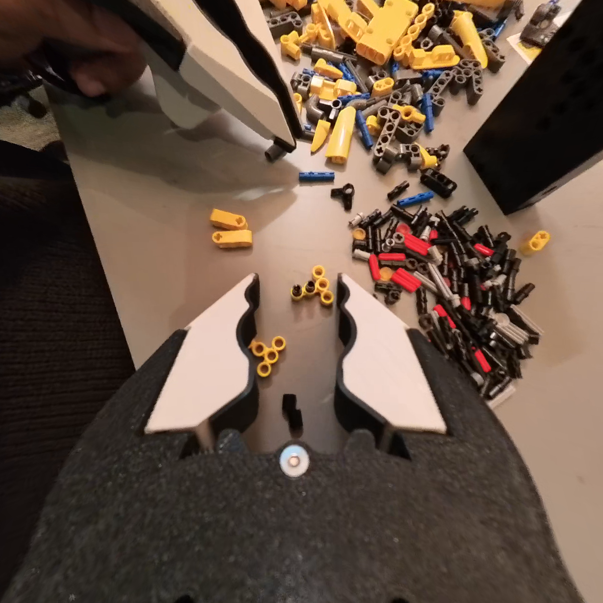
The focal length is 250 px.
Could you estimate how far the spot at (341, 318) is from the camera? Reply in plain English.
The distance from the camera to the spot at (341, 318) is 11.6 centimeters.
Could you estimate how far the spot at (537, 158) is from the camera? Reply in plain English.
The distance from the camera to the spot at (537, 158) is 13.9 centimeters.
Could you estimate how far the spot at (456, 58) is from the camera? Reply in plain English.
The distance from the camera to the spot at (456, 58) is 18.7 centimeters.
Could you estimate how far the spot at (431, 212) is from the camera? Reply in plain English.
The distance from the camera to the spot at (431, 212) is 16.9 centimeters.
